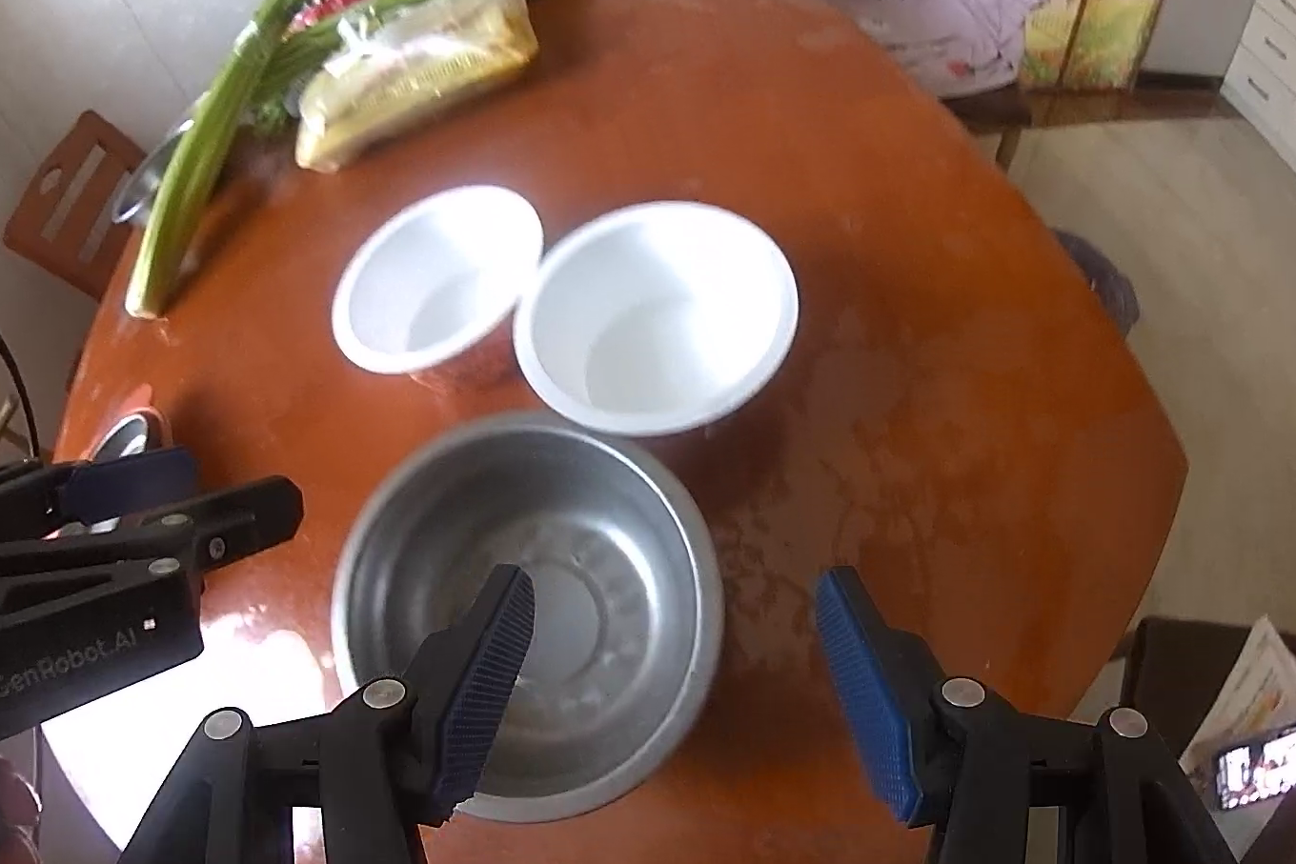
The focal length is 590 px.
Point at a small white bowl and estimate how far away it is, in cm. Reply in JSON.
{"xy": [661, 311], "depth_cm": 27.1}
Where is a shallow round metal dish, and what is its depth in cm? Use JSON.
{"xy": [614, 544], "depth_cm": 22.9}
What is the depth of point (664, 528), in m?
0.20
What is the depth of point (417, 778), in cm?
6.2
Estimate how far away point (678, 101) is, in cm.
36.6
